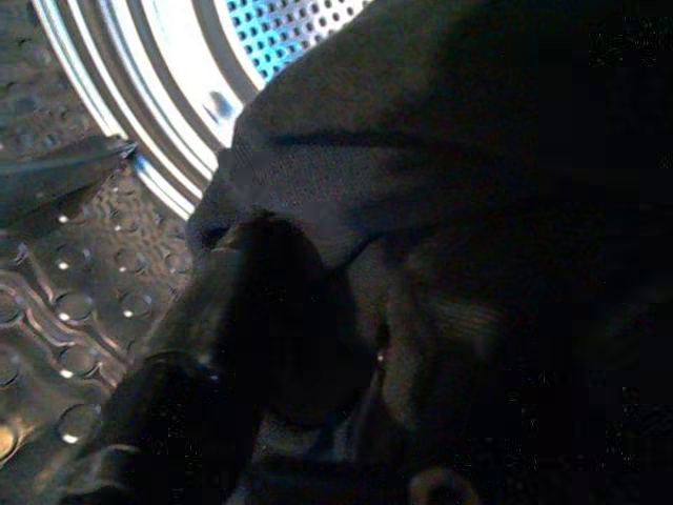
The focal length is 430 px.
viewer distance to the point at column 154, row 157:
0.40 m
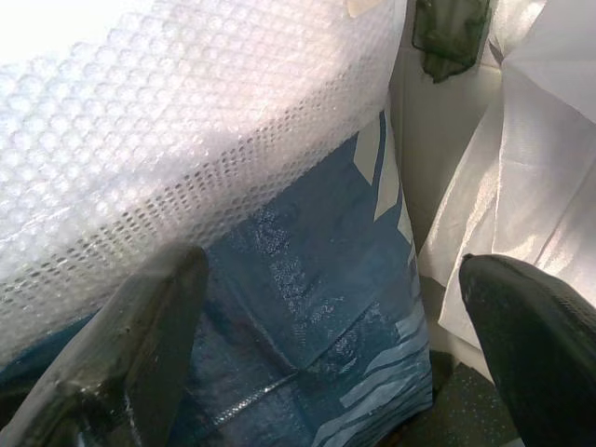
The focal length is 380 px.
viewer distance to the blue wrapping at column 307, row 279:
0.39 m
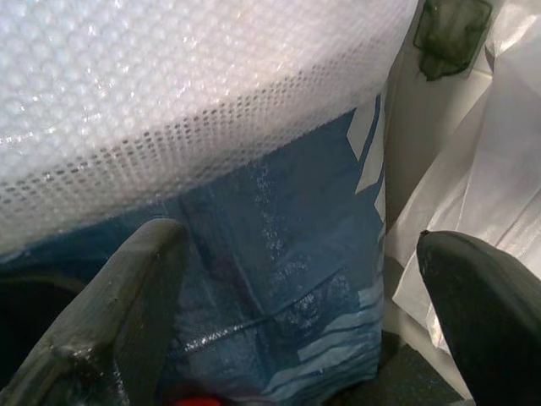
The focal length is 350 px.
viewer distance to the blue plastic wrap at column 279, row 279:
0.41 m
